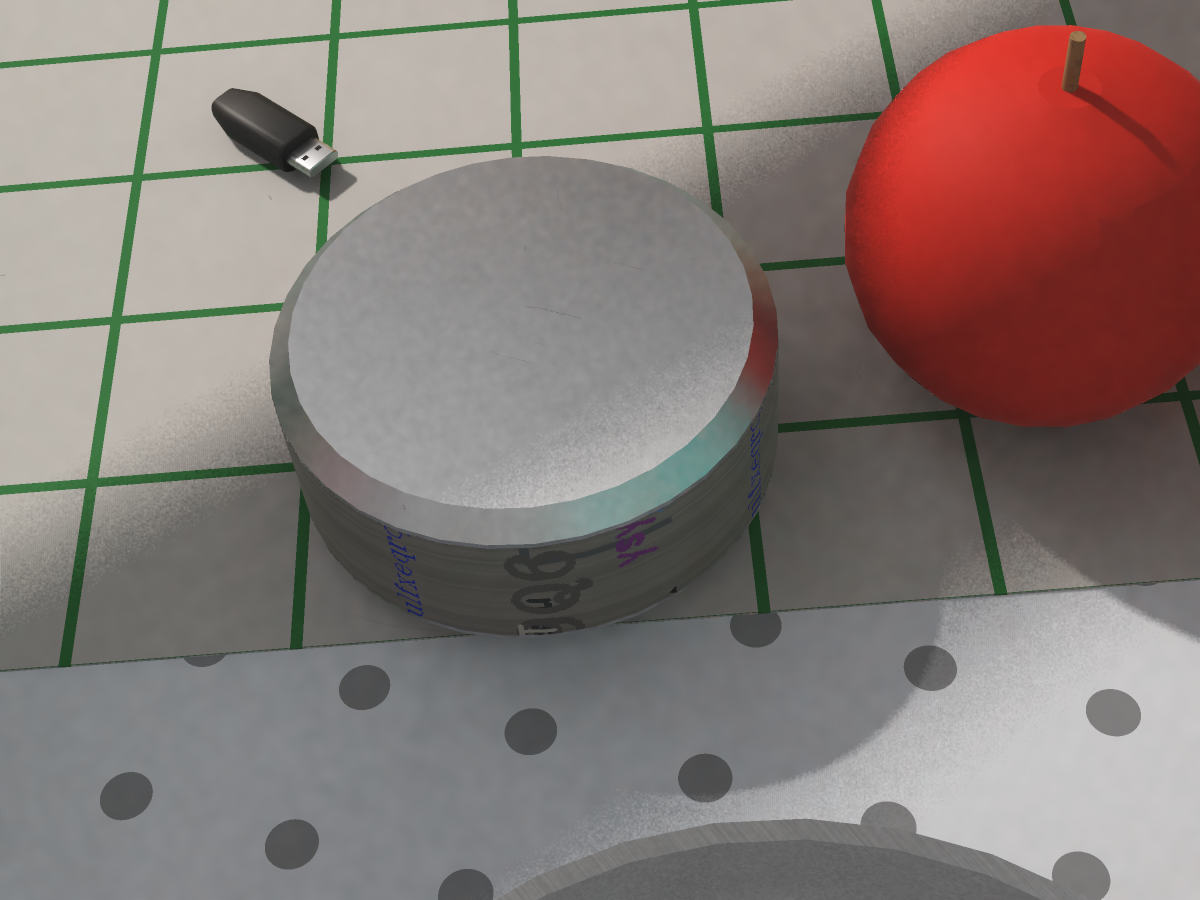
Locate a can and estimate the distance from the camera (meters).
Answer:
(530, 394), 0.299 meters

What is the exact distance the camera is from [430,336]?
308 millimetres

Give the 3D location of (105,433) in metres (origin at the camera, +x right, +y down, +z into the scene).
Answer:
(-0.091, -0.003, 0.346)

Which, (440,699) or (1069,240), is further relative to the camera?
(440,699)

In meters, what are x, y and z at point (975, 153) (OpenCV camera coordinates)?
(0.058, -0.046, 0.292)

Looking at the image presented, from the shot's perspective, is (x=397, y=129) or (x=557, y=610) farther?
(x=397, y=129)

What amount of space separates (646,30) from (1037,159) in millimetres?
138

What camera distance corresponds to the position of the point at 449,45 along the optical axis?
0.406m

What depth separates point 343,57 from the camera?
40.6 cm

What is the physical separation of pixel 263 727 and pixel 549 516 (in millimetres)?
62

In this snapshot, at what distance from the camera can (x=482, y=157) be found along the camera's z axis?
15.12 inches

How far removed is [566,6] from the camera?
411 mm

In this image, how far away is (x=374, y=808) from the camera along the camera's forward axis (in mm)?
296

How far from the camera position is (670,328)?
1.003 ft

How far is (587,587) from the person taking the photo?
0.298 metres

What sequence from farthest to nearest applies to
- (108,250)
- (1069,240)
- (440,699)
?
(108,250)
(440,699)
(1069,240)

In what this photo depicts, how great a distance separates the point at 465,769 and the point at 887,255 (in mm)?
107

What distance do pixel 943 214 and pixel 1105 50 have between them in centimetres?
3.9
